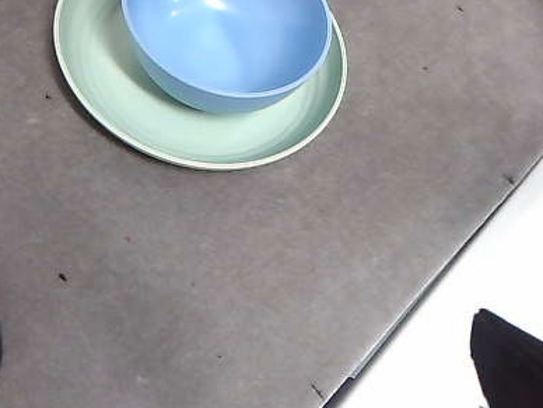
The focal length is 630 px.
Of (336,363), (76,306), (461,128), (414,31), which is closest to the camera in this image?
(76,306)

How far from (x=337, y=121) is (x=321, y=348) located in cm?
16.5

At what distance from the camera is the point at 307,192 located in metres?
0.425

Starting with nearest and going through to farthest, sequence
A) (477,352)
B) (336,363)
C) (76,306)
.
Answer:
(477,352)
(76,306)
(336,363)

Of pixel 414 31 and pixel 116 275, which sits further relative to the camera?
pixel 414 31

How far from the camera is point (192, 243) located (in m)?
0.386

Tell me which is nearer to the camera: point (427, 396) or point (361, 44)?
point (427, 396)

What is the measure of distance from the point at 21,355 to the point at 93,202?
9.5 cm

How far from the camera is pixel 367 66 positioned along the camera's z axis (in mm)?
488

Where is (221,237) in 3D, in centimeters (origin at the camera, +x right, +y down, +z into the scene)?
(-3.1, 2.1, 39.3)

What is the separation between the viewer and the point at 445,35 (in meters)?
0.523

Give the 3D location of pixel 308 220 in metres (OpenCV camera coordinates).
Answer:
(0.024, 0.011, 0.415)

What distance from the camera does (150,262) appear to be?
1.226 ft

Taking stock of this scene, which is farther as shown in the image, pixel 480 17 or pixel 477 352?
pixel 480 17

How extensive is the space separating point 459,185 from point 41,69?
0.982 feet

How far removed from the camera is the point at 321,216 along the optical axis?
1.375ft

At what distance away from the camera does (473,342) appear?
0.405ft

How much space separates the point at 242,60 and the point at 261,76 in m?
0.020

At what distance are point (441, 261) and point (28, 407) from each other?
0.267 m

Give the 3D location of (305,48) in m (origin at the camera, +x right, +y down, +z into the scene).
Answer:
(0.023, -0.106, 0.430)

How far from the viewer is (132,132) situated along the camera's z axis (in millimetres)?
392

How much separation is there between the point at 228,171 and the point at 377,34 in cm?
18.3

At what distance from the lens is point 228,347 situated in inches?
14.43
